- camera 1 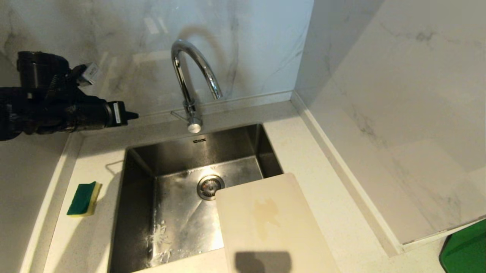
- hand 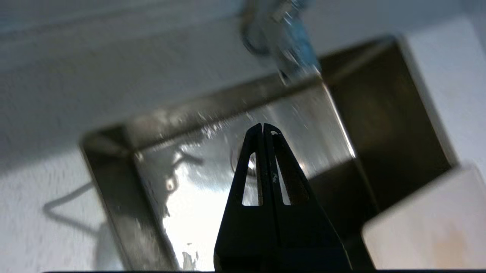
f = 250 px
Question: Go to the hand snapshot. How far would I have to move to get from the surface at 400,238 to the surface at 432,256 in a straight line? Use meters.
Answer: 0.067 m

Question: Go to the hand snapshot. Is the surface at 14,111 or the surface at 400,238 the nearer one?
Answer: the surface at 14,111

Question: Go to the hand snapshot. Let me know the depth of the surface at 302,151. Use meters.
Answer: 0.573 m

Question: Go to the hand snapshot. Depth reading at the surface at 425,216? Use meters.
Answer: 0.393 m

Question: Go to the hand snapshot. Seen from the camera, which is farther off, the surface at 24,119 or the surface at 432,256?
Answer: the surface at 432,256

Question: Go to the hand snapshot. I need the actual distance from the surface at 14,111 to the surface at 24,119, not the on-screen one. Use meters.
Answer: 0.013 m

